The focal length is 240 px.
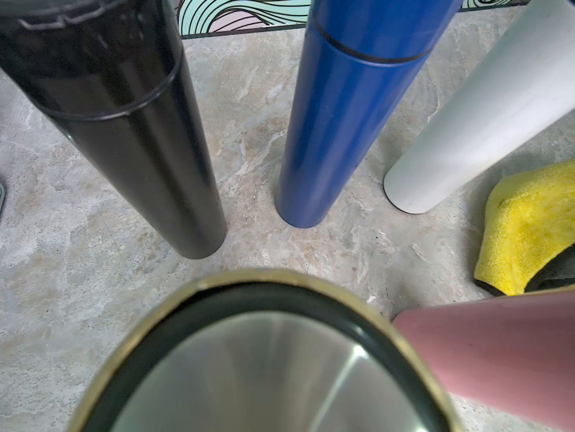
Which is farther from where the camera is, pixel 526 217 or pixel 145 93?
pixel 526 217

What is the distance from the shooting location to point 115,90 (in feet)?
0.253

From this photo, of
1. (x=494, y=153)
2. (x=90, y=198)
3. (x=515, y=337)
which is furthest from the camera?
(x=90, y=198)

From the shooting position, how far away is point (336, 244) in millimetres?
286

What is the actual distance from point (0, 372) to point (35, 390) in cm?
3.9

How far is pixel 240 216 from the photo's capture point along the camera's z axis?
0.282 meters

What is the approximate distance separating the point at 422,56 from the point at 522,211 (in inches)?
10.29

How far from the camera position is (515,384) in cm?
13.9

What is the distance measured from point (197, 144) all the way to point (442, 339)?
21.1cm

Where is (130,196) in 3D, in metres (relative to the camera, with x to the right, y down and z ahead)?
(-0.089, -0.010, 0.129)

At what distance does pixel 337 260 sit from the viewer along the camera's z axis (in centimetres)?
27.9

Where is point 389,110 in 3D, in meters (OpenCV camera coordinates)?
(0.056, -0.056, 0.145)

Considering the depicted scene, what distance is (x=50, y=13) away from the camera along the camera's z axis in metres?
0.057

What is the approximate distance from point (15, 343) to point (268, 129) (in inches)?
13.71

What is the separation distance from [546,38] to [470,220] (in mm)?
209

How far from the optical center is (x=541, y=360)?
127mm

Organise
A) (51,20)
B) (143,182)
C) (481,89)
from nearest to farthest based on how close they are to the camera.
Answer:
(51,20) < (143,182) < (481,89)

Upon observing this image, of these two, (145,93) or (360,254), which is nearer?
(145,93)

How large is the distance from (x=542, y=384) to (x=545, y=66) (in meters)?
0.163

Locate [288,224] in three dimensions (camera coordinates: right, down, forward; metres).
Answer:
(-0.001, 0.010, 0.287)

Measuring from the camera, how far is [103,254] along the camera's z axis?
9.61 inches

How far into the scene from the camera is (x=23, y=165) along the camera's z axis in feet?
0.880

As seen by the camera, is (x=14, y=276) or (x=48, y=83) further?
(x=14, y=276)
